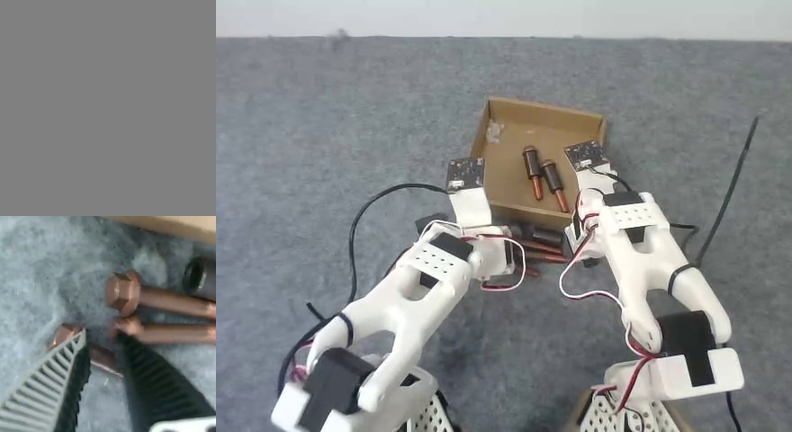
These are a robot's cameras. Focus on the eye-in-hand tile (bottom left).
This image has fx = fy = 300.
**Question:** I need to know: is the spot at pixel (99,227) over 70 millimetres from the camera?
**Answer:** Yes

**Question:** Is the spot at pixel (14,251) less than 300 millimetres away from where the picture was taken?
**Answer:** Yes

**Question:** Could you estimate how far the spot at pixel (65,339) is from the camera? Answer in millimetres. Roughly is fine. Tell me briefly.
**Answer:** I'd say 118 millimetres.

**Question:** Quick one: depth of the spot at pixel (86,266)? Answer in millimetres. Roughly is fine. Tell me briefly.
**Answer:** Roughly 124 millimetres.

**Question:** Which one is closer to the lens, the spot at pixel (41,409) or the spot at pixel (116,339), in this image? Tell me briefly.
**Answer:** The closer one is the spot at pixel (41,409).

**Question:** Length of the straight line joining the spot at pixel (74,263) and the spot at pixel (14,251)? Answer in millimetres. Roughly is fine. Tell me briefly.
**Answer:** About 24 millimetres.

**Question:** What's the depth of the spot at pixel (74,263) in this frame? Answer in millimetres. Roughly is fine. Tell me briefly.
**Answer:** Estimated at 123 millimetres.

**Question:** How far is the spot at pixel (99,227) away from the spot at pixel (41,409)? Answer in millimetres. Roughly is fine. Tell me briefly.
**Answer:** Roughly 74 millimetres in a straight line.

